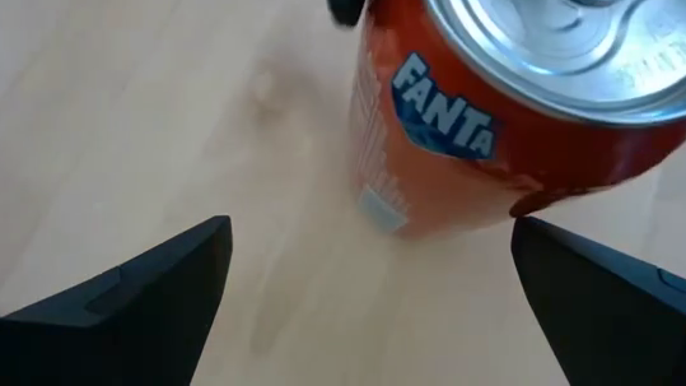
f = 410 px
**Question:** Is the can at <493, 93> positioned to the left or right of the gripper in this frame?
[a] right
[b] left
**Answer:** [a]

